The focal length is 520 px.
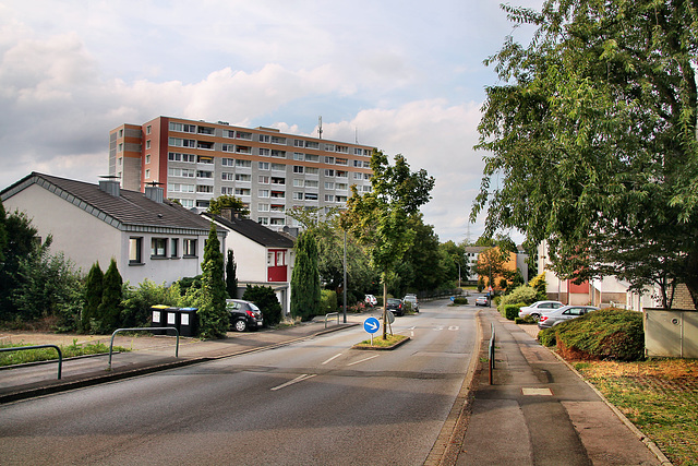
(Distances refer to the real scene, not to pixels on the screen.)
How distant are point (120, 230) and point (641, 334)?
22.4m

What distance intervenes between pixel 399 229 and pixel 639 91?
1112 cm

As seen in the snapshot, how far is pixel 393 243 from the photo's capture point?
21734 millimetres

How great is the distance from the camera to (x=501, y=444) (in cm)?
770

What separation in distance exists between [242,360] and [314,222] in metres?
41.1

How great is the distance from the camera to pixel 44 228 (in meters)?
26.8

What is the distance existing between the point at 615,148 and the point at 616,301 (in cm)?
2947

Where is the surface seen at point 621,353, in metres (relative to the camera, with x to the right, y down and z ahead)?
(7.89, 3.48, 15.23)

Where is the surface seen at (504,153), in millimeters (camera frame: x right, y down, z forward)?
(3696, -1893, 12484)

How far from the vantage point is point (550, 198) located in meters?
10.9

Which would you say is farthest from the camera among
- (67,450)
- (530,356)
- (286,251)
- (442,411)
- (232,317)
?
(286,251)

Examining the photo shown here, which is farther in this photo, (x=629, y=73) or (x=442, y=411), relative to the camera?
(x=629, y=73)

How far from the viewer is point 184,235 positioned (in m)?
30.9

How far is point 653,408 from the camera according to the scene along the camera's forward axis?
952 cm

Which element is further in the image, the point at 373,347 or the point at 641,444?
the point at 373,347

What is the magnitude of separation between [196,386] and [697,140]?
11857 millimetres

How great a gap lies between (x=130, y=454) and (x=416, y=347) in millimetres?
16432

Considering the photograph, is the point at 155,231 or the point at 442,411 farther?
the point at 155,231

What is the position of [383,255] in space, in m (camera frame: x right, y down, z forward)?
(1.43, 0.95, 21.80)

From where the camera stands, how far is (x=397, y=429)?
28.6 ft

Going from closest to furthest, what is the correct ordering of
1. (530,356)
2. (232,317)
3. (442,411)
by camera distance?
(442,411)
(530,356)
(232,317)

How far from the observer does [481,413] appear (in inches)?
384

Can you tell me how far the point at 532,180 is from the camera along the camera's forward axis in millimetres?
11250
